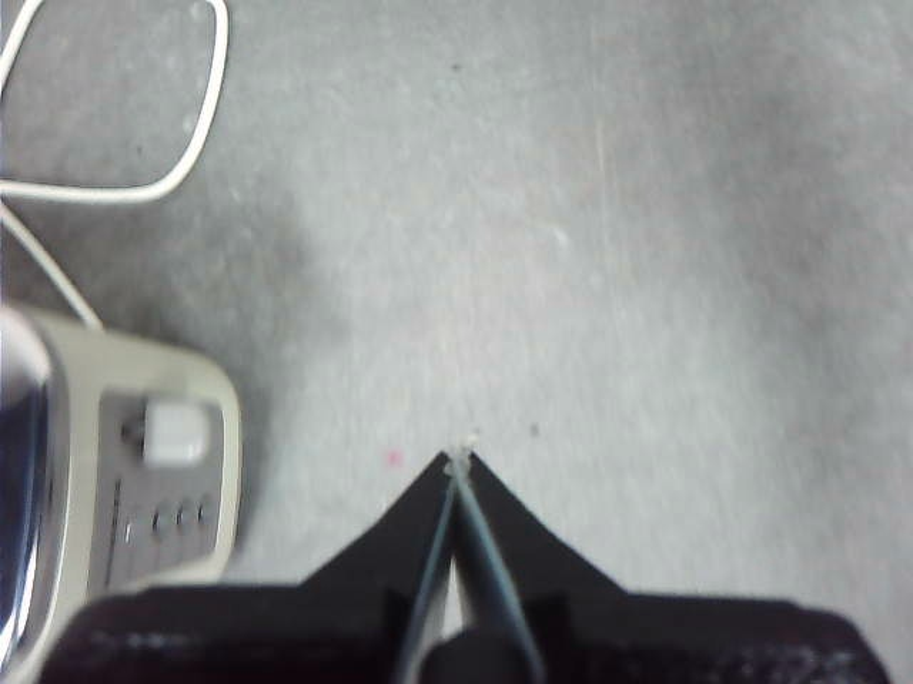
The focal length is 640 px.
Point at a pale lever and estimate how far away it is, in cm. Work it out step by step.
Position in the image: (176, 432)
Edge pixels: (143, 433), (210, 433)
Span in the image = 210 - 143 = 67 px
Physical span ≈ 2.7 cm
Distance = focal length · physical span / span in the image = 640 · 2.7 / 67 = 25.8 cm
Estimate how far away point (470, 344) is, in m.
0.406
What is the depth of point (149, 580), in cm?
28.9
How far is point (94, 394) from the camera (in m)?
0.256
